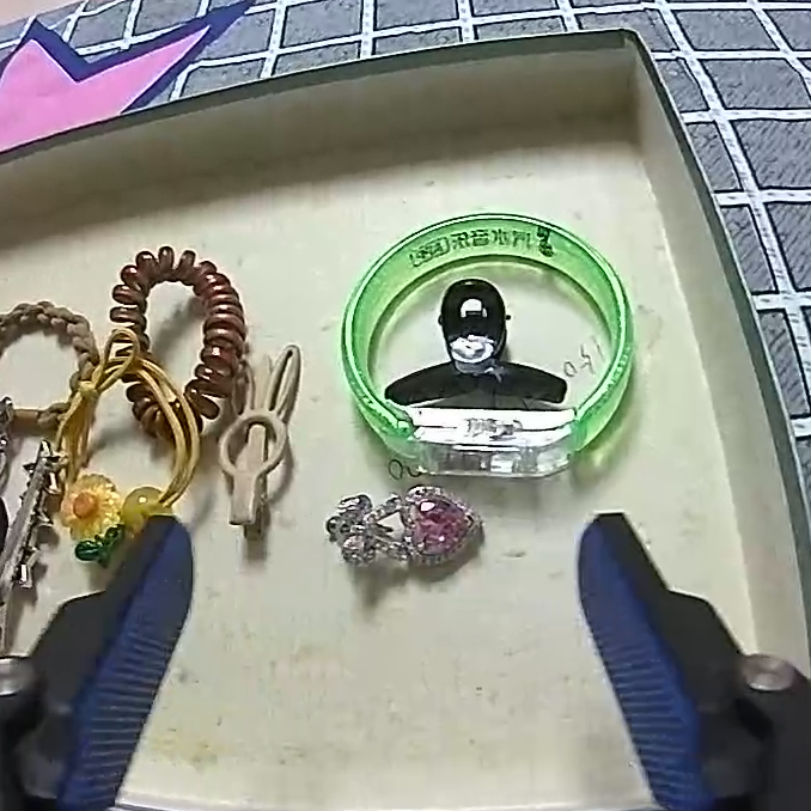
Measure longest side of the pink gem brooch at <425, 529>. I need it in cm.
3.8 centimetres
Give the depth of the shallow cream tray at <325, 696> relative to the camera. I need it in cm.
15.5 centimetres
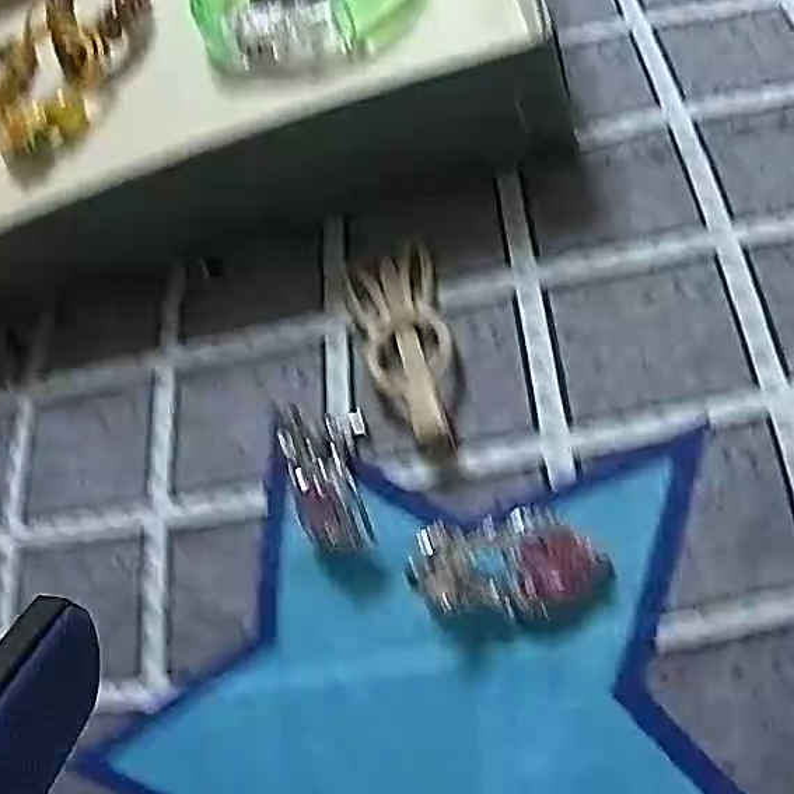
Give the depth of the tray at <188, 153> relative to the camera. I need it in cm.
17.9 centimetres
